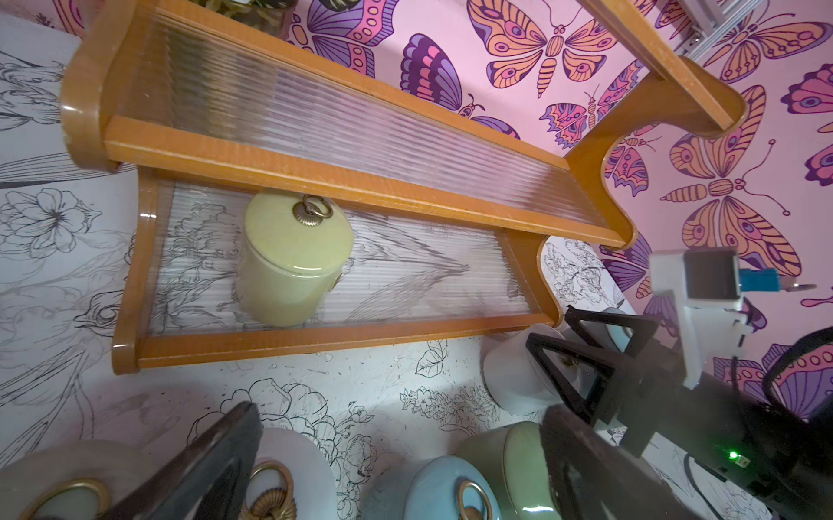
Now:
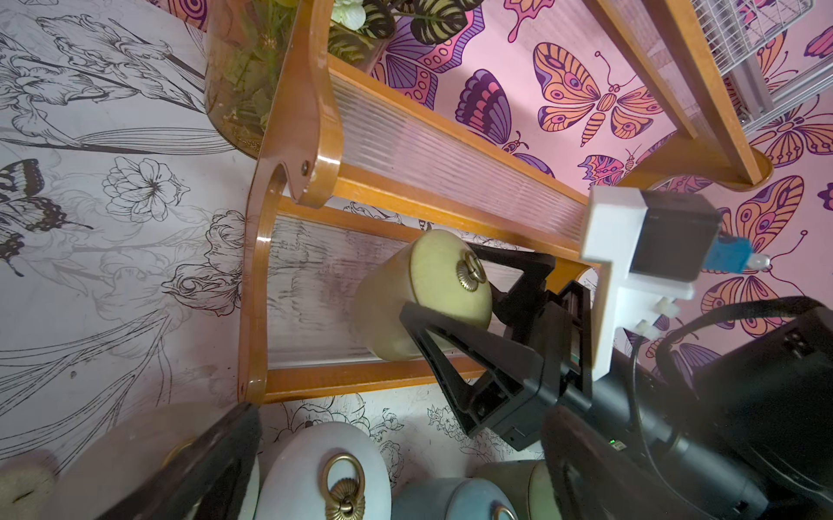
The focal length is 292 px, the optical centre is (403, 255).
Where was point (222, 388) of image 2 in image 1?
[157, 416]
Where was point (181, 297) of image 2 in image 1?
[99, 329]
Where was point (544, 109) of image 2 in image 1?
[492, 65]
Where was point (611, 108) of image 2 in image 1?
[561, 51]
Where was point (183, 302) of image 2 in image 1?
[102, 334]
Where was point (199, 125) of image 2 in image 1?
hidden
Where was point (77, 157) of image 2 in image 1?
out of view
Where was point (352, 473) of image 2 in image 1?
[278, 482]
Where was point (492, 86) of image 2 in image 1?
[432, 50]
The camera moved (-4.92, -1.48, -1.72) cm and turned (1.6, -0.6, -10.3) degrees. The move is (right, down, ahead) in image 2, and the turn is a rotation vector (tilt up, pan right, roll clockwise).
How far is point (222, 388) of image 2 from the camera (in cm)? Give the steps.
Match in image 1: (157, 416)
Lens distortion: small, but non-square pixels can throw off triangulation
Depth ≈ 21.5 cm
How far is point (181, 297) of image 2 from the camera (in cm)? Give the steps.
Match in image 1: (99, 329)
Lens distortion: small
Corrected for the turn = (99, 329) rotated by (-1.6, 0.6, 10.3) degrees = (95, 282)
Disparity in x = 95 − 181 = -86 px
Pixels from centre = 95 − 403 = -308 px
Depth = (focal length × move right − pixels from centre × move ahead) / disparity = (292 × (-4.92) − (-308) × (-1.72)) / (-86) = (-1436.64 − 529.76) / (-86) = -1966.4 / (-86) = 22.9 cm
